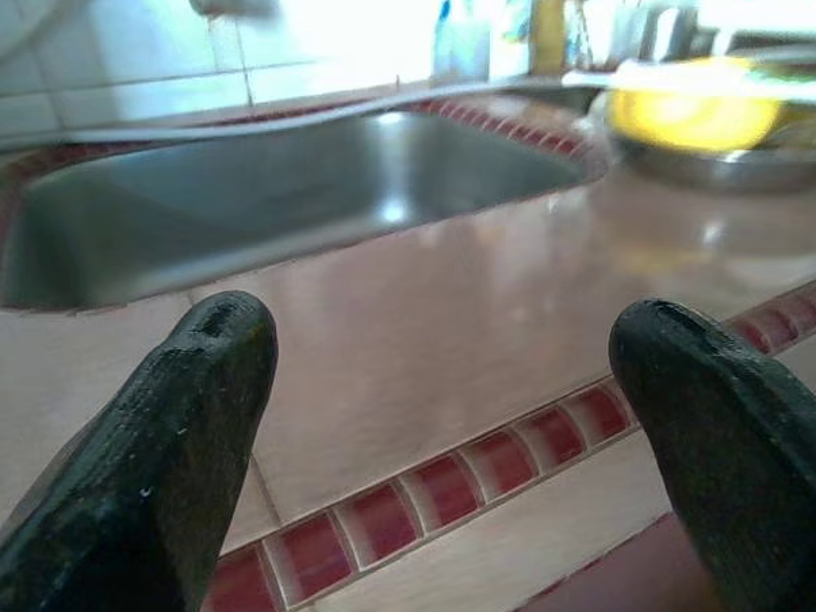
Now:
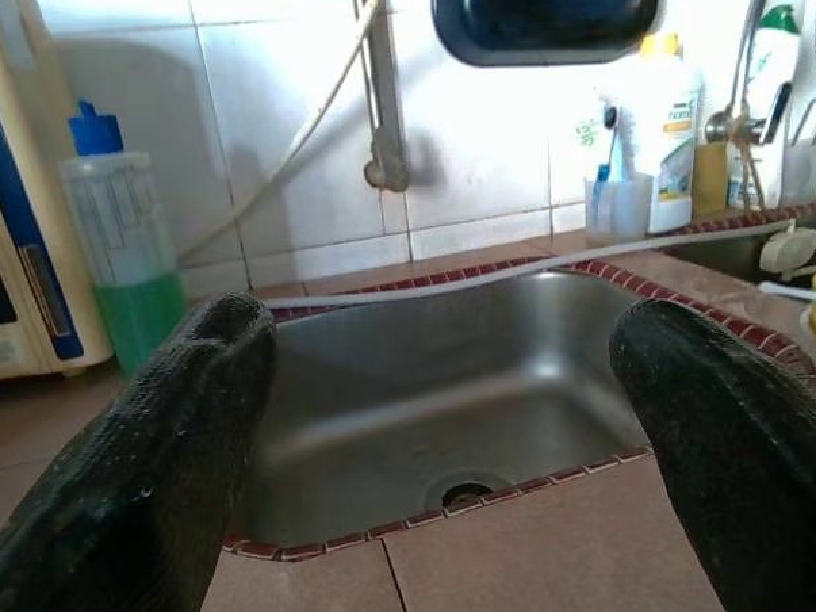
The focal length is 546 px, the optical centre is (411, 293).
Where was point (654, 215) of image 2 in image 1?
[493, 59]
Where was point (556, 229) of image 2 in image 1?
[403, 78]
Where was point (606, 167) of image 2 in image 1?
[446, 3]
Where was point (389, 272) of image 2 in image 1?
[225, 112]
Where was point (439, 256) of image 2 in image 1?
[281, 99]
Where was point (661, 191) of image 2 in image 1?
[501, 36]
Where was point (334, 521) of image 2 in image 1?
hidden
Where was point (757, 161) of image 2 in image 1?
[588, 20]
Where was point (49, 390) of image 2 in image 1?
out of view
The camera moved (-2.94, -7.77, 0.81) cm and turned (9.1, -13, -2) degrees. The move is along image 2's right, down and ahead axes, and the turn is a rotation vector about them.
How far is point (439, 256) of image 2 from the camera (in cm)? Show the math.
Same point in image 1: (281, 99)
Lens distortion: small
Without the rotation = (281, 99) rotated by (-9.1, 13, 2) degrees = (415, 194)
Parallax in y = 194 - 256 = -62 px
Pixels from centre = 194 - 293 = -99 px
Depth = (focal length × move down - pixels from centre × move ahead) / parallax = (546 × (-7.77) - (-99) × 0.81) / (-62) = (-4242.42 - (-80.19)) / (-62) = -4162.23 / (-62) = 67.1 cm
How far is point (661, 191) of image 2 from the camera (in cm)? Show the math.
Same point in image 1: (501, 36)
Lens distortion: small
Without the rotation = (501, 36) rotated by (-9.1, 13, 2) degrees = (634, 128)
Parallax in y = 128 - 191 = -63 px
Pixels from centre = 128 - 293 = -165 px
Depth = (focal length × move down - pixels from centre × move ahead) / parallax = (546 × (-7.77) - (-165) × 0.81) / (-63) = (-4242.42 - (-133.65)) / (-63) = -4108.77 / (-63) = 65.2 cm
